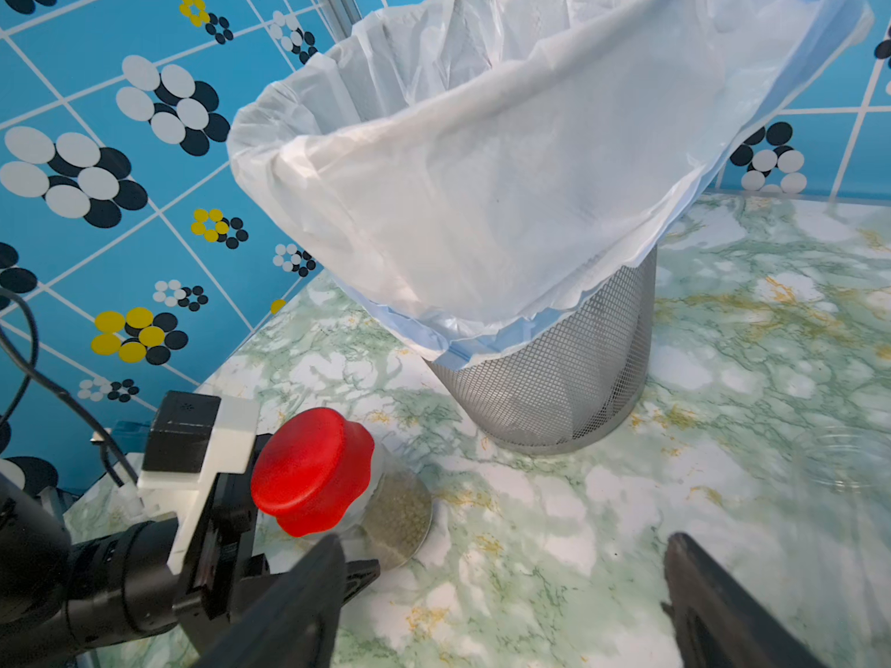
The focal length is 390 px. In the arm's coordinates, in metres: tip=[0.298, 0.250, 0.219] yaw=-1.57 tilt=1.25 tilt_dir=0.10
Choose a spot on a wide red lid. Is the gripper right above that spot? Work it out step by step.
Wide red lid: pixel (311, 471)
Spot straight below the gripper: (588, 666)
Offset right in the picture ≈ -0.138 m
Offset up in the picture ≈ 0.075 m
Picture right, in the arm's axes = (cos(yaw), sin(yaw)) = (cos(-1.57), sin(-1.57)) = (0.001, -1.000)
Picture up, in the arm's axes = (-sin(yaw), cos(yaw)) = (1.000, 0.001)
Move = offset right × picture right + offset up × picture up = -0.138 × (0.001, -1.000) + 0.075 × (1.000, 0.001) = (0.075, 0.138) m
New position = tip + move = (0.298, 0.250) + (0.075, 0.138) = (0.373, 0.388) m
Distance to move = √(0.075² + 0.138²) = 0.157 m
Lined up (within 0.02 m)? 0.157 ≥ 0.02, so no
